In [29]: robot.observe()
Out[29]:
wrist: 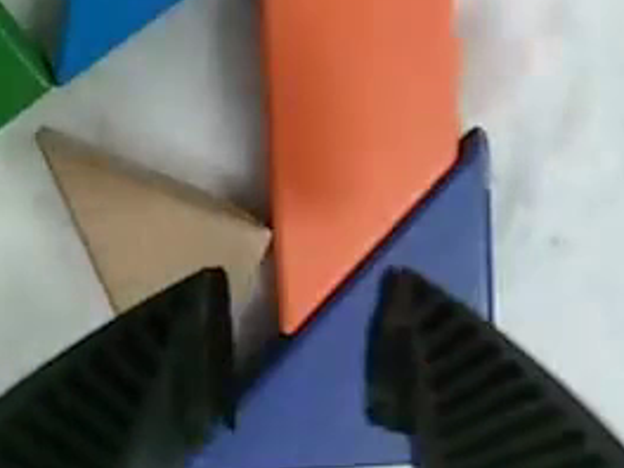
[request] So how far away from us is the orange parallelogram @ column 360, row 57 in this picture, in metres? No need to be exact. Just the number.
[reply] 0.14
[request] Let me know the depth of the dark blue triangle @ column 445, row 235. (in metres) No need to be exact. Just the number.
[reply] 0.15
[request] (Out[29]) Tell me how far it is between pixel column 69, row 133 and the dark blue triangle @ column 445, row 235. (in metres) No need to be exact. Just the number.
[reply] 0.05
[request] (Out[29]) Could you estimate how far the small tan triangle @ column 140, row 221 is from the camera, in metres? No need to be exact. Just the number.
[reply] 0.15
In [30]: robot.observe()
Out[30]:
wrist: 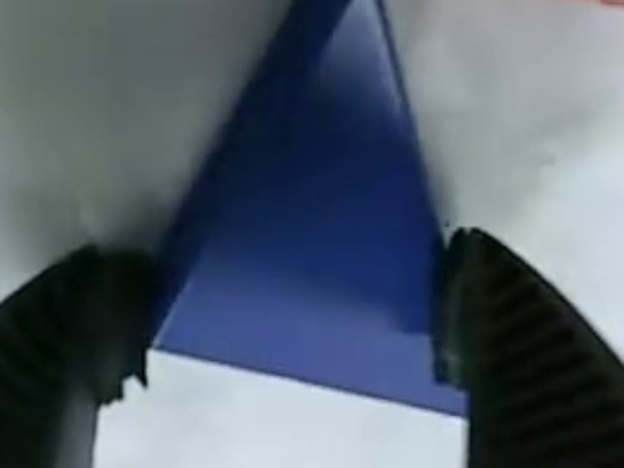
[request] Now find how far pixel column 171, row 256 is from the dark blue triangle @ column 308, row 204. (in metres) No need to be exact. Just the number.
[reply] 0.02
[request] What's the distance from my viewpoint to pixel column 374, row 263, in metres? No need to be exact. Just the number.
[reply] 0.12
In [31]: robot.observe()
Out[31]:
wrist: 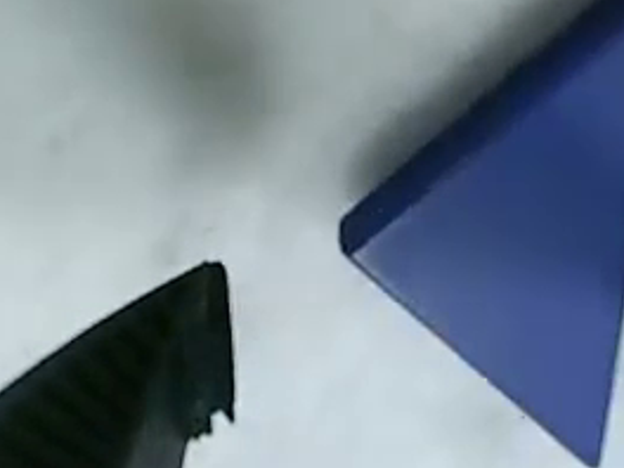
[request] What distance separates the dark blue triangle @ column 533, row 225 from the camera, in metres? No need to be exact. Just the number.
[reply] 0.13
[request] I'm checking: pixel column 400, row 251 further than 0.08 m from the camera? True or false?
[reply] true
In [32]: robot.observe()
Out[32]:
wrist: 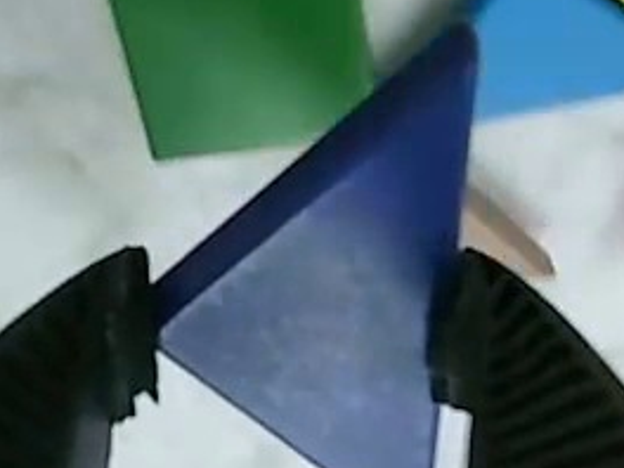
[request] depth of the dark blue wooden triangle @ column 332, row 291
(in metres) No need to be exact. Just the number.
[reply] 0.12
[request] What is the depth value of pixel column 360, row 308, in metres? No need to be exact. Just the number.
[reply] 0.13
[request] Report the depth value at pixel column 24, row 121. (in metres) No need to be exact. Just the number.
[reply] 0.17
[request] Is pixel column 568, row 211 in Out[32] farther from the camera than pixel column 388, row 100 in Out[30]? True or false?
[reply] true
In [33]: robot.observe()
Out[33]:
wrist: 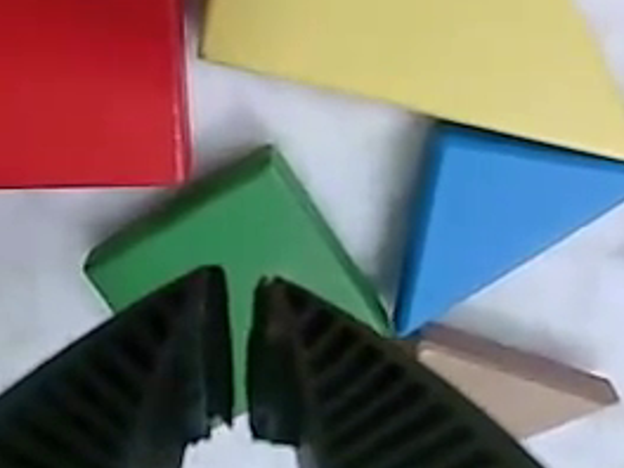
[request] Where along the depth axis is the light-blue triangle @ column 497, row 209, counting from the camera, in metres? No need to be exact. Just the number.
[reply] 0.16
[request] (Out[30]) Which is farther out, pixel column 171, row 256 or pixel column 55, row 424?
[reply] pixel column 171, row 256
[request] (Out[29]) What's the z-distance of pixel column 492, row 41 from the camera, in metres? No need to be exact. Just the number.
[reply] 0.15
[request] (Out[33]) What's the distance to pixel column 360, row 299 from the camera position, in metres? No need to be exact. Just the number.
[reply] 0.17
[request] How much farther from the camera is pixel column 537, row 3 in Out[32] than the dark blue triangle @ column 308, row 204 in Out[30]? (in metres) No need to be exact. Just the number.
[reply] 0.03
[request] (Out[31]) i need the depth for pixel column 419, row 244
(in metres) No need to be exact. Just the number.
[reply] 0.13
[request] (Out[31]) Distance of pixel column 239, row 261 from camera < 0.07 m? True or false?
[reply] false
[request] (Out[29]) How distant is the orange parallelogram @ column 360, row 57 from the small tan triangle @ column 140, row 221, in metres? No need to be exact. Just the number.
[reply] 0.04
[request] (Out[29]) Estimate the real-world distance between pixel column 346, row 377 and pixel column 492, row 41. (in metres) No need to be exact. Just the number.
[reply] 0.05
